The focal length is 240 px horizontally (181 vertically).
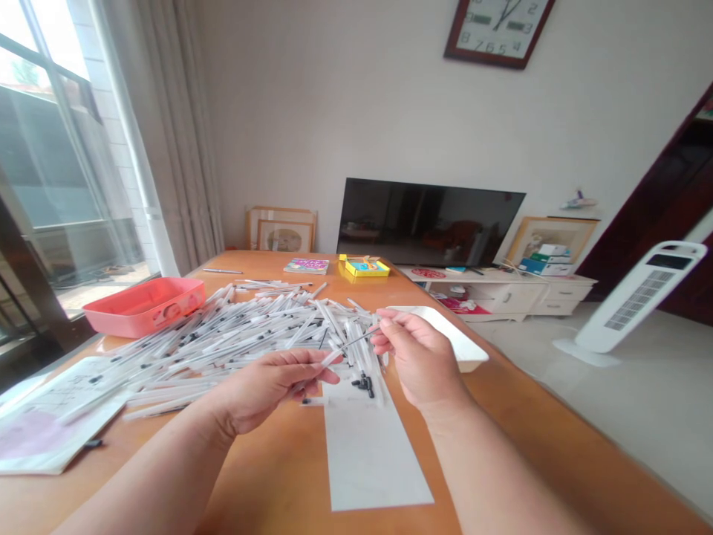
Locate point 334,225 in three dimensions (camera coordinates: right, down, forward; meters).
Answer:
(-0.165, -0.394, 1.687)

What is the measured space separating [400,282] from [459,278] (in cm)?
117.4

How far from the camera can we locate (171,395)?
0.995ft

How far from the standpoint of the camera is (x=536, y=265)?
2.35 metres

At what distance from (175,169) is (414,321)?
1205 mm

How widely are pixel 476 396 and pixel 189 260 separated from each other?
1290mm

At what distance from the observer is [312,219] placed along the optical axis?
69.33 inches

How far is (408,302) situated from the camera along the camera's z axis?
736 mm

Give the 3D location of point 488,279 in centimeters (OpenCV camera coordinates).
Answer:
(104.9, 13.4, 204.3)

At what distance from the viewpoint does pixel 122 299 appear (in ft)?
1.57

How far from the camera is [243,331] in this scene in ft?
1.41

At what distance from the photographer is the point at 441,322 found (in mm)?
528

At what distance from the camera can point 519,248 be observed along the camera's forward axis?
2.38 metres

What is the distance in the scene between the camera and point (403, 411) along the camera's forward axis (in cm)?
33.3

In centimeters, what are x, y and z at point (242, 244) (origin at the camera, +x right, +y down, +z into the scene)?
(-87.9, -23.6, 173.9)
